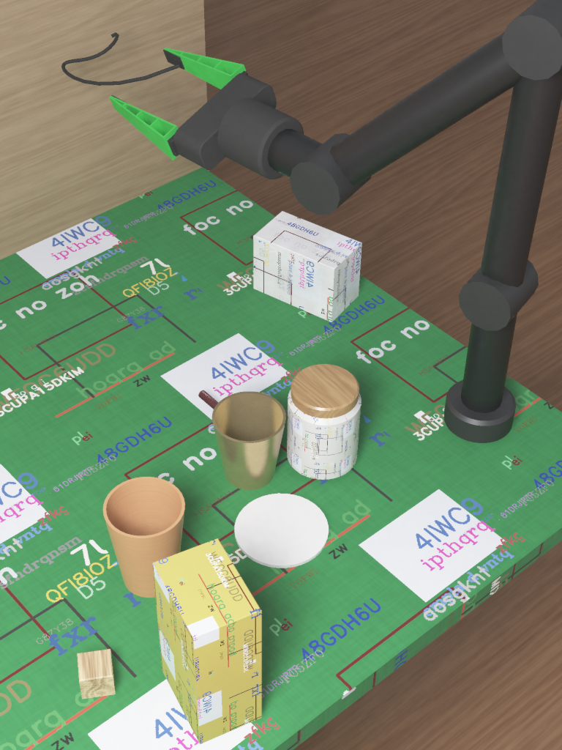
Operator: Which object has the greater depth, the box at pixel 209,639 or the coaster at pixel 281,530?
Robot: coaster
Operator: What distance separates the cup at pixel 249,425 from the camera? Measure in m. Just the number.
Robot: 1.39
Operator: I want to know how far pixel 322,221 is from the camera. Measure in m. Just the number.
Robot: 2.80
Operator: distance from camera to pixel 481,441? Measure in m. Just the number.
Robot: 1.42
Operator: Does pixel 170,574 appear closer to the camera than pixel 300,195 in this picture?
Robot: Yes
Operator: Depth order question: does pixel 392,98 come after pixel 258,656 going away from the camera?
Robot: Yes
